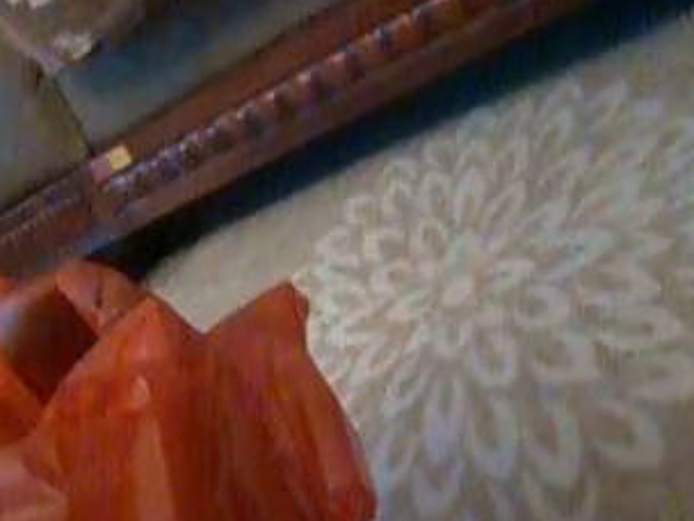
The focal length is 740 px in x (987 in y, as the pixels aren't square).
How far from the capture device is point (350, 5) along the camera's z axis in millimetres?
725

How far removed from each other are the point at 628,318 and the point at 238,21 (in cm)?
43.1

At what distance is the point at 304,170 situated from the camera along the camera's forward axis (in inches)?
37.48

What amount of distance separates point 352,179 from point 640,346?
42.0 centimetres

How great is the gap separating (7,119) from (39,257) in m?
0.14

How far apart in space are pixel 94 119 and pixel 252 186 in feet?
0.74

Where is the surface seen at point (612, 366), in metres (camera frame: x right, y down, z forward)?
(0.180, 0.055, 0.518)

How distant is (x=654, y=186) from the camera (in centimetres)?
61.2

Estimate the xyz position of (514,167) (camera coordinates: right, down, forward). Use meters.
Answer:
(0.157, -0.065, 0.722)

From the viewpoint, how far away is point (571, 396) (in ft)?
1.71

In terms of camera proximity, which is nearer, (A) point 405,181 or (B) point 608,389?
(B) point 608,389

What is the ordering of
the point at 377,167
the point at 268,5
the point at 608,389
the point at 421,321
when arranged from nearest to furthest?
the point at 608,389, the point at 421,321, the point at 268,5, the point at 377,167

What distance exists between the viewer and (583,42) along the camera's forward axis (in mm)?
796

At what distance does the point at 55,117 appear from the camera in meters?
0.84

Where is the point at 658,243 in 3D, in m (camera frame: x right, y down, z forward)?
(0.230, -0.009, 0.570)

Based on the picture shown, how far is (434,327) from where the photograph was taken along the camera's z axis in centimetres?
63.9

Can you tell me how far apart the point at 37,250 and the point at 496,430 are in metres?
0.65

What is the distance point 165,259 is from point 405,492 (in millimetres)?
548

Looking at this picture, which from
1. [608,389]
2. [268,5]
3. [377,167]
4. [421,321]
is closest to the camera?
[608,389]

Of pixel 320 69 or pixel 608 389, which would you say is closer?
pixel 608 389

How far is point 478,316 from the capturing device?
619mm

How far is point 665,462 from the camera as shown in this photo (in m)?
0.45
